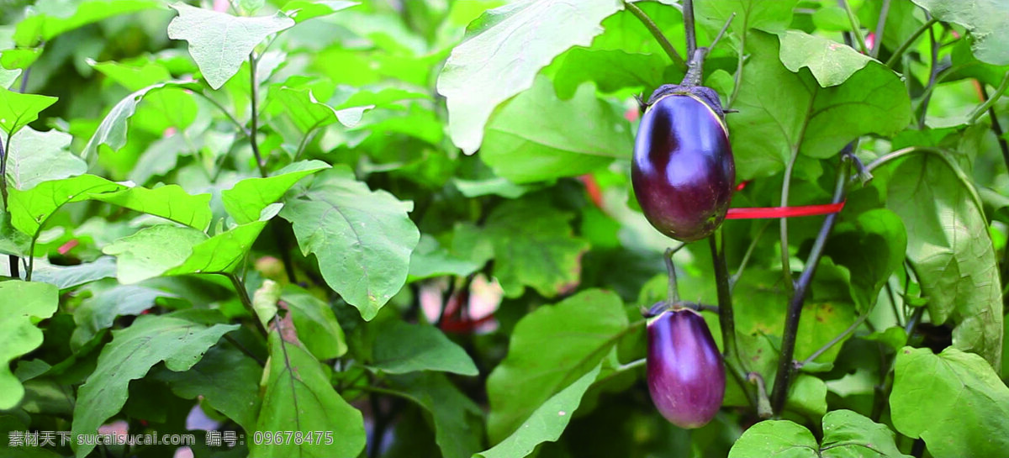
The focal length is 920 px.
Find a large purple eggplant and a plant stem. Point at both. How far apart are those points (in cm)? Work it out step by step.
Large purple eggplant: pixel (683, 164), depth ≈ 68.2 cm
Plant stem: pixel (801, 292), depth ≈ 79.8 cm
Gap in the image plane ≈ 16.3 cm
Depth gap = 79.8 - 68.2 = 11.6 cm
Straight-line distance = √(gap in the image plane² + depth gap²) = √(16.3² + 11.6²) = 20.0 cm
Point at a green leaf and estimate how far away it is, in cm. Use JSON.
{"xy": [807, 110], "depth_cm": 78.6}
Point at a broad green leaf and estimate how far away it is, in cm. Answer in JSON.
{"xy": [949, 252], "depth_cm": 80.4}
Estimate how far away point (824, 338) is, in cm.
86.6
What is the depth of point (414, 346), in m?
0.94
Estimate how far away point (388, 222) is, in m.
0.79
